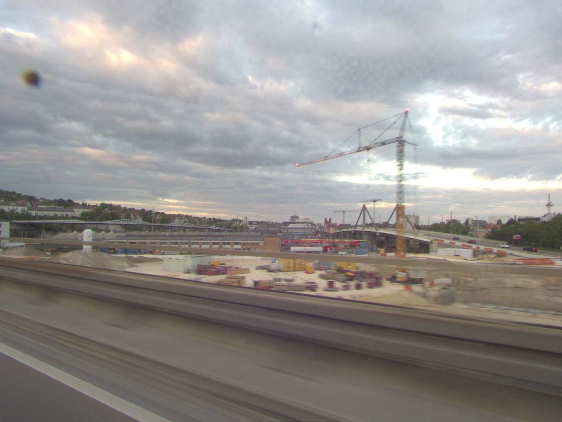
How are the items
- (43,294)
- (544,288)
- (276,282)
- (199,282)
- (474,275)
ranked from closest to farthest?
(43,294) → (276,282) → (199,282) → (544,288) → (474,275)

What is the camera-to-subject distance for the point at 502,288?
230ft

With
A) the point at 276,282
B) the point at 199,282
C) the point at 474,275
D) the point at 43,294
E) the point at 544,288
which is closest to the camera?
the point at 43,294

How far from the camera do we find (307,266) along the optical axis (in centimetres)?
6744

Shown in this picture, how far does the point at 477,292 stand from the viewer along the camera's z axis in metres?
71.3

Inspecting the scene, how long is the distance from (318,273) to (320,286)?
1300 centimetres

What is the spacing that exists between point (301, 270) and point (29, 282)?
65316 mm

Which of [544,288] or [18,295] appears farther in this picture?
[544,288]

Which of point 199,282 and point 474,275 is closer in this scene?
point 199,282

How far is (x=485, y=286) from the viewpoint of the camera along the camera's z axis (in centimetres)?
7181

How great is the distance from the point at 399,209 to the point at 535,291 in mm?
30577

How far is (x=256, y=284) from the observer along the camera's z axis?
49.8 m

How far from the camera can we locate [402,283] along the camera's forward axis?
233ft

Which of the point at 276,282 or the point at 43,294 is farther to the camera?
the point at 276,282

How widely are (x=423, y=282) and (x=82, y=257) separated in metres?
77.2

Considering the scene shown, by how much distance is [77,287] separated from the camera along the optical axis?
5.06 m

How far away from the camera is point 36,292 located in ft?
20.5

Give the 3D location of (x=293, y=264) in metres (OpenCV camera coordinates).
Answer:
(2.49, 10.47, 69.76)

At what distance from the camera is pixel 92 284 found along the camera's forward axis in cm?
492

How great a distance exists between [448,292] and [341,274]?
71.6 feet

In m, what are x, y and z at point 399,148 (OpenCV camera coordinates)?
(25.66, -12.91, 73.72)

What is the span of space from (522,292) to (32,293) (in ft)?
268

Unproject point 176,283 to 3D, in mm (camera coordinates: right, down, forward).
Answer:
(-15257, 10177, 50867)
